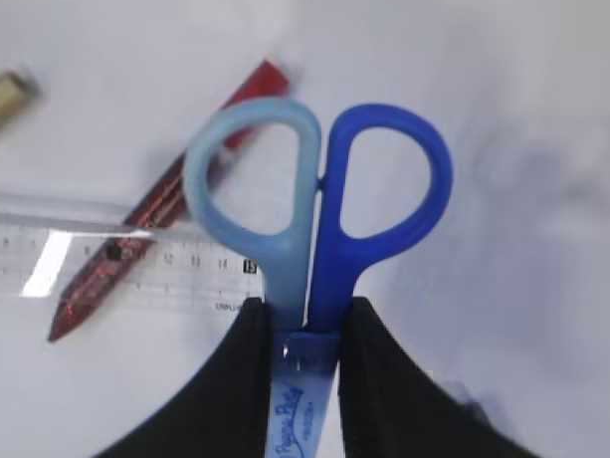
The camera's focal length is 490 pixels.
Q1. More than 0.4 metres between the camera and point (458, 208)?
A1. nope

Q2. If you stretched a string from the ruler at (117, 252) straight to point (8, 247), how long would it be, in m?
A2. 0.042 metres

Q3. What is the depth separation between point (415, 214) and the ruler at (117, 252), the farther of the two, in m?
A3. 0.076 metres

